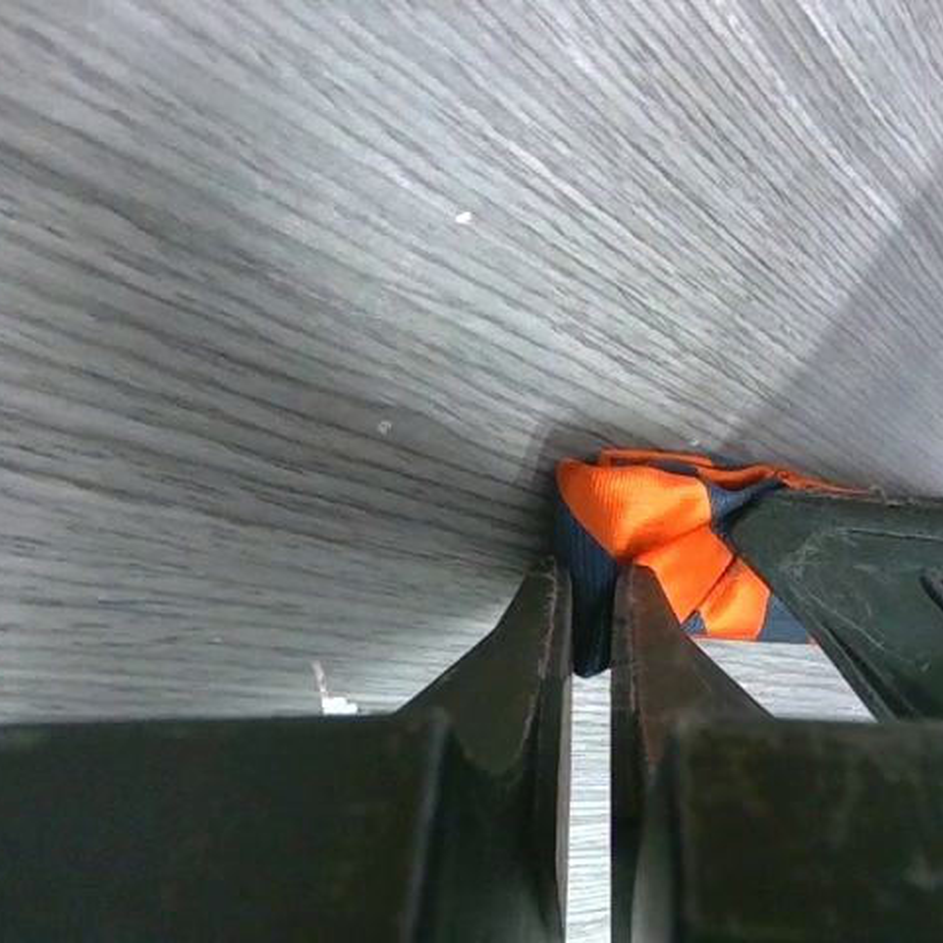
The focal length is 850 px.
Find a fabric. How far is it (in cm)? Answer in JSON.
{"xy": [651, 501], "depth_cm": 14.4}
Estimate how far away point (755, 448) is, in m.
0.17
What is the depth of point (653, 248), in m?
0.13
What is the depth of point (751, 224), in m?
0.14
